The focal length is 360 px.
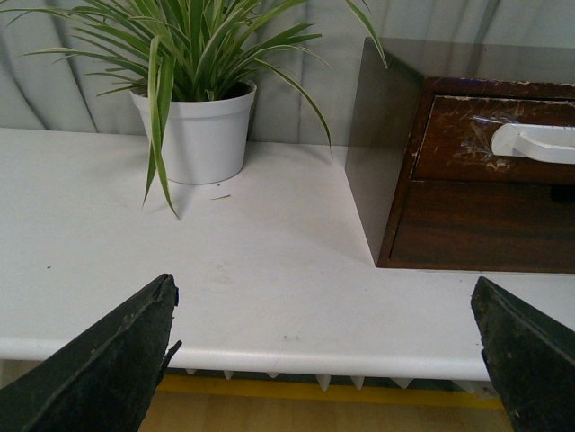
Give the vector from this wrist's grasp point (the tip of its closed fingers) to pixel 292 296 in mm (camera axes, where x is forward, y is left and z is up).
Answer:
(264, 4, -55)

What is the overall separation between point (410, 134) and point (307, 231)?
7.48 inches

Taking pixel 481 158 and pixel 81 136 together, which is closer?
pixel 481 158

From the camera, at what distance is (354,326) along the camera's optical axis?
337 millimetres

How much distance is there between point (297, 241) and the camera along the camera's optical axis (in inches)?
17.46

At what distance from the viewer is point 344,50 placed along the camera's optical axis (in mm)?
588

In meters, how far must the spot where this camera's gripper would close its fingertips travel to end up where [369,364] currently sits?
0.239

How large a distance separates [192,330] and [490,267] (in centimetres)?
32.9

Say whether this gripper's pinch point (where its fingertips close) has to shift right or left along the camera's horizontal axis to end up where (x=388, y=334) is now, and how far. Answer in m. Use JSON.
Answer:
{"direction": "right", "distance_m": 0.085}

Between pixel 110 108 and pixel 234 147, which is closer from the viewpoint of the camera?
pixel 234 147

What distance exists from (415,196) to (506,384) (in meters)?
0.281

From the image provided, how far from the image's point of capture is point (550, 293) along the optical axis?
0.386 m

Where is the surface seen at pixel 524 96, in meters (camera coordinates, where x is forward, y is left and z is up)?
(0.299, -0.200, 0.104)

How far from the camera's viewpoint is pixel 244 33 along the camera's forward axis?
47.8 cm

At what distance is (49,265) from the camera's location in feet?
1.258

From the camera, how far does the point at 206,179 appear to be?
545 millimetres

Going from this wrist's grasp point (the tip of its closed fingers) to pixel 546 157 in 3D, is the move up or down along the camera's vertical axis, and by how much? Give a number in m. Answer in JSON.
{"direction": "up", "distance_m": 0.074}

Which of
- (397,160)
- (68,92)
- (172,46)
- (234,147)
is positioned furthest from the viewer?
(68,92)

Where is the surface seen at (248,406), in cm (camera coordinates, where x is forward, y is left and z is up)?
(104.1, 11.4, -54.1)

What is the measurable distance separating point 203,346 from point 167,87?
293mm

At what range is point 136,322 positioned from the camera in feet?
0.256

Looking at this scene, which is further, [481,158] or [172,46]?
[172,46]

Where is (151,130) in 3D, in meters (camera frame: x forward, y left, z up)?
(0.405, 0.154, 0.103)

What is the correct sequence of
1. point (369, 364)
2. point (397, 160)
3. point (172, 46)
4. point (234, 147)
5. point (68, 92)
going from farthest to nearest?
point (68, 92), point (234, 147), point (172, 46), point (397, 160), point (369, 364)

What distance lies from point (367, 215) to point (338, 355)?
0.196 meters

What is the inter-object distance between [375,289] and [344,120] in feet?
1.237

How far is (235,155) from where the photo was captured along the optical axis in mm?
556
